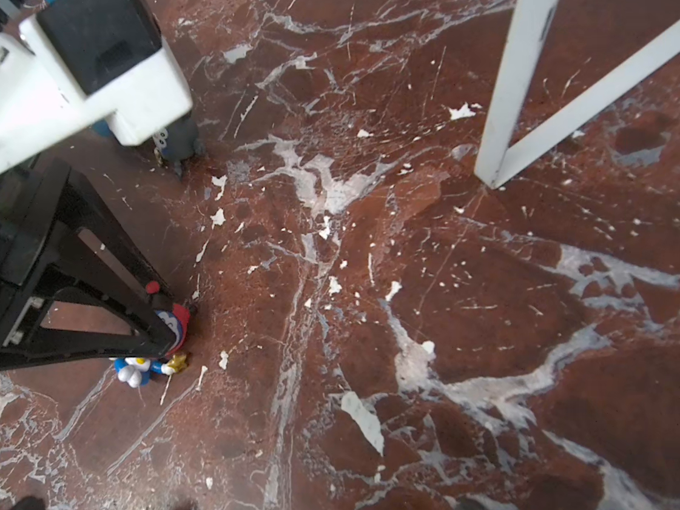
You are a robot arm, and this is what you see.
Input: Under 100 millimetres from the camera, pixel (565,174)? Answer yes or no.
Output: no
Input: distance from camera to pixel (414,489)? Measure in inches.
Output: 6.9
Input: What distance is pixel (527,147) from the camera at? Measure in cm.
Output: 22.8
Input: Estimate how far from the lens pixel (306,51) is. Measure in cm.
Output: 28.1
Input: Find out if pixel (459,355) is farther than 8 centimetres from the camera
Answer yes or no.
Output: yes
